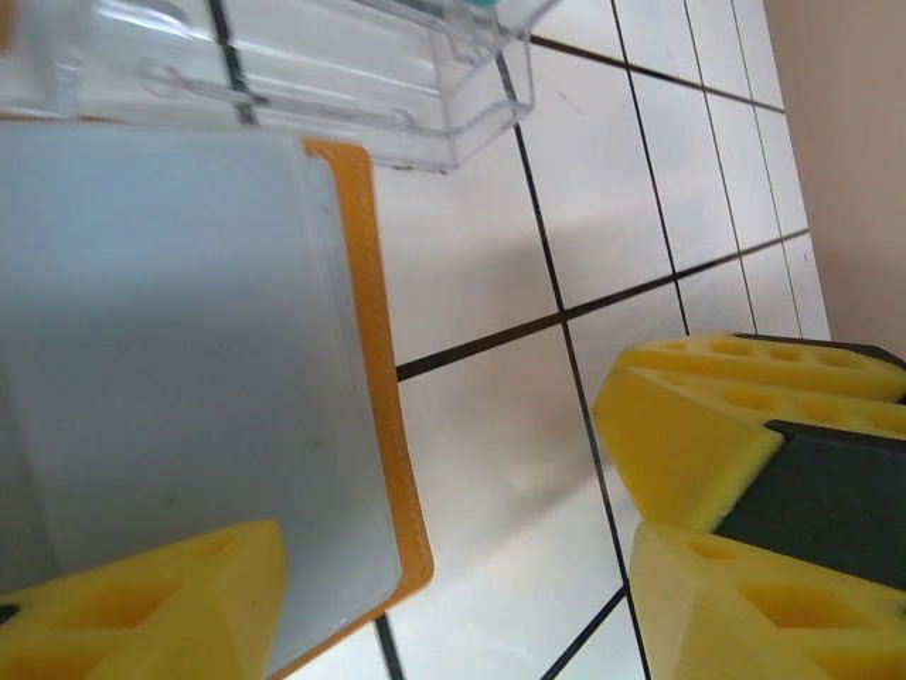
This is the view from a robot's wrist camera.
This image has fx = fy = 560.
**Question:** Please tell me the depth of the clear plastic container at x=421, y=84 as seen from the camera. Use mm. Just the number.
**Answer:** 156

